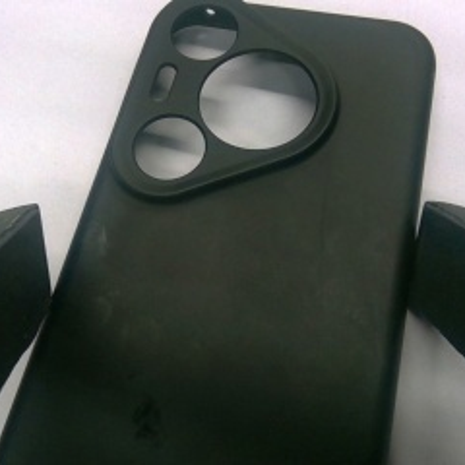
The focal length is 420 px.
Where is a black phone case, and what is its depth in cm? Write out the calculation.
Location: (216, 357)
Opposite edges: (78, 227), (407, 268)
Apparent size = sqrt((407 - 78)^2 + (268 - 227)^2) = 332 px
True size ≈ 7.5 cm
Depth = focal length * true size / apparent size = 420 * 7.5 / 332 = 9.5 cm
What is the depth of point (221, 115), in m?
0.115
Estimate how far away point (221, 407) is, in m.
0.084
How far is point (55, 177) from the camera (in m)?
0.117
